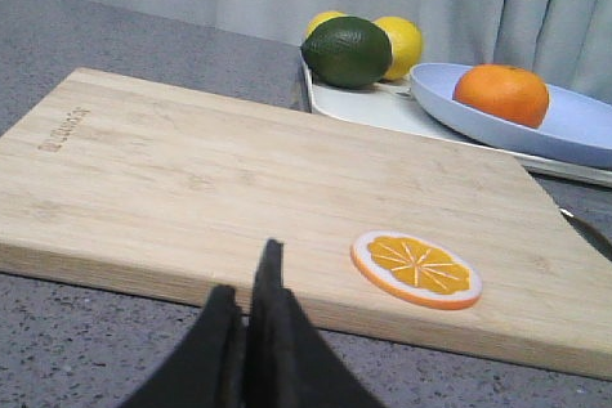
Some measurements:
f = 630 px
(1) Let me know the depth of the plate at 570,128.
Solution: 63.2 cm
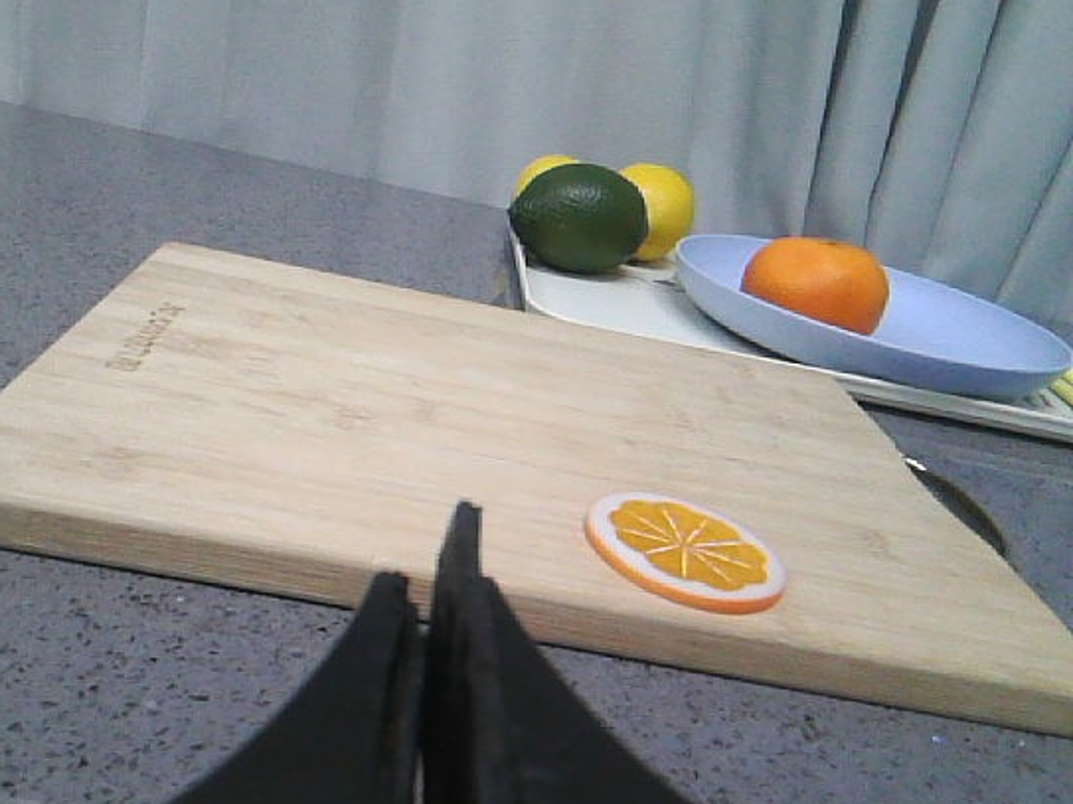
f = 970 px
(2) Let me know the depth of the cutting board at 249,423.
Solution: 31.0 cm
